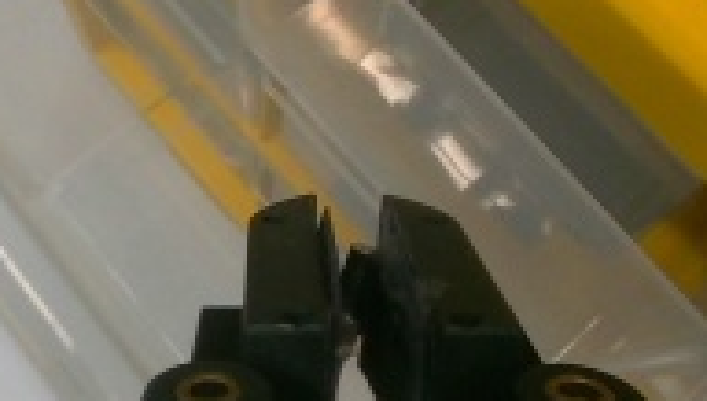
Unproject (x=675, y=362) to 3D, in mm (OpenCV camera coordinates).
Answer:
(51, 26, 134)

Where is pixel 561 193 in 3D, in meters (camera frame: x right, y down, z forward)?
(0.032, -0.001, 0.130)

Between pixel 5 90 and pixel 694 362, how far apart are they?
126mm

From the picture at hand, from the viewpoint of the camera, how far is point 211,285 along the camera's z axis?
405mm

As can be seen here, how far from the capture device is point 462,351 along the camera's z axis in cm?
7.6

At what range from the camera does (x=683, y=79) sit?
0.363 feet

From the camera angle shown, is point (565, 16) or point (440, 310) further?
point (565, 16)

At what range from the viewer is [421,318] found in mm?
79

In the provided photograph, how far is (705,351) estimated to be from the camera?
12.5 cm

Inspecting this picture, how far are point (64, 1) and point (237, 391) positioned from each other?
9.6cm

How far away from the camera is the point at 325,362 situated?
0.078 meters

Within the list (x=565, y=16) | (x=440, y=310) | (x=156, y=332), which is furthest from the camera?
(x=156, y=332)

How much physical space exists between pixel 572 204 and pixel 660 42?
2.9cm

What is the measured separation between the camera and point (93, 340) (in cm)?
10.7

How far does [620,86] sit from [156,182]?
330 millimetres

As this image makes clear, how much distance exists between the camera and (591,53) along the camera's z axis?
12.1 cm

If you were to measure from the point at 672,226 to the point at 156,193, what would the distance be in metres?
0.275

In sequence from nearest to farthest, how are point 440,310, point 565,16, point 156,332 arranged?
point 440,310, point 565,16, point 156,332

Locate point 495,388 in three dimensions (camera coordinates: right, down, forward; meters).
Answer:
(0.013, 0.018, 0.077)

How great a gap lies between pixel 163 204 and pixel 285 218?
320 millimetres

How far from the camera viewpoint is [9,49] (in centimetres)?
13.6

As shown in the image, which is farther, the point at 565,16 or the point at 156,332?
the point at 156,332
